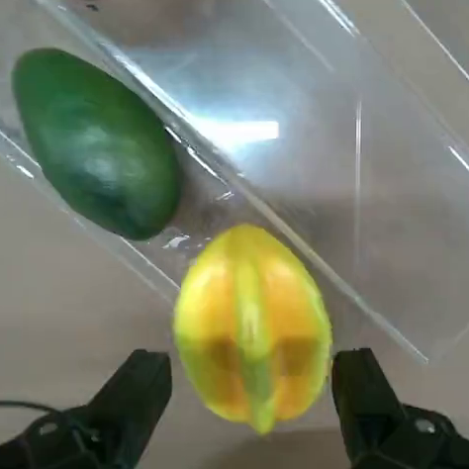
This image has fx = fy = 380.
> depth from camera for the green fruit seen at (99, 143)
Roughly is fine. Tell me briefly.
It's roughly 6 in from the lens.
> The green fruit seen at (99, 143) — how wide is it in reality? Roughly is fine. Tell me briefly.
2 in, roughly.
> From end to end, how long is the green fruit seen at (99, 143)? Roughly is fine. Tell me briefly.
Somewhere around 4 in.
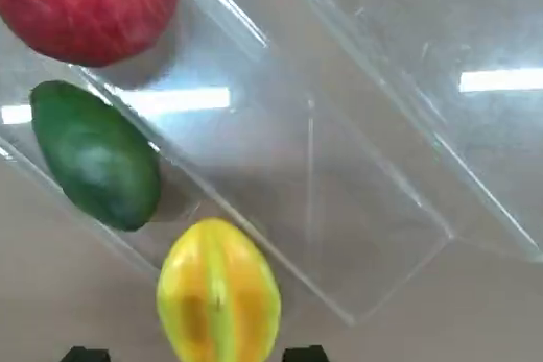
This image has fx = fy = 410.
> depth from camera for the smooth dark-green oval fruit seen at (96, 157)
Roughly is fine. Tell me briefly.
It's roughly 8 in from the lens.
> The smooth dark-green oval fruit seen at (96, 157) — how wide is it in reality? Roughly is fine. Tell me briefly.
2 in, roughly.
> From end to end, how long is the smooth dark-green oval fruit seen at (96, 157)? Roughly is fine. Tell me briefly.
Somewhere around 4 in.
